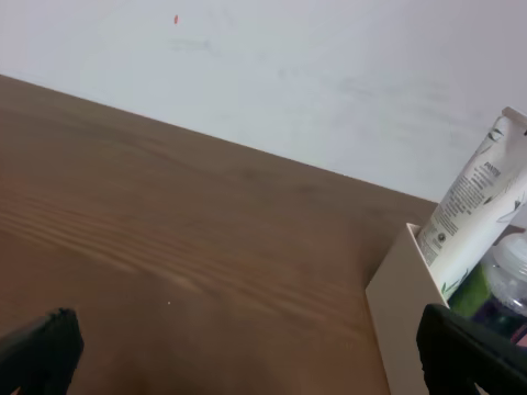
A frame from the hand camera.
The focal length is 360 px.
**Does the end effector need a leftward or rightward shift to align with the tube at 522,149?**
right

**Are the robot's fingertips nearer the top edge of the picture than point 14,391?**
yes

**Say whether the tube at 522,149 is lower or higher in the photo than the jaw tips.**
higher

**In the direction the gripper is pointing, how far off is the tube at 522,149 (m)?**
0.167

